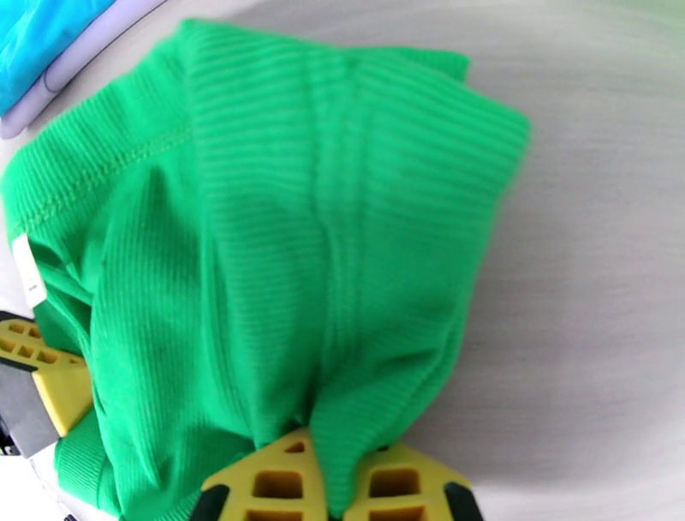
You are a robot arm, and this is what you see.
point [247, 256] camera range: 7.6 centimeters
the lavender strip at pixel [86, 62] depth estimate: 13.3 centimeters
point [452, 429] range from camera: 8.3 centimeters
